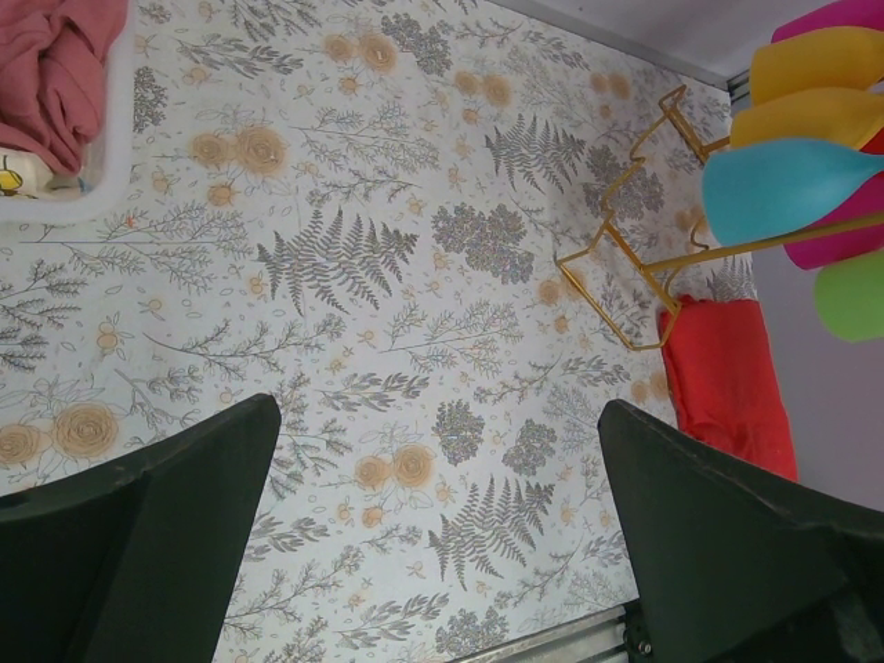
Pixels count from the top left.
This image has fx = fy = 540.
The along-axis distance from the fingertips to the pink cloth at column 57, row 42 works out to 244mm.
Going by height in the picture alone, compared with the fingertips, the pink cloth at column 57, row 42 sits higher.
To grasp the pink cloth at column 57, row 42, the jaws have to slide left.
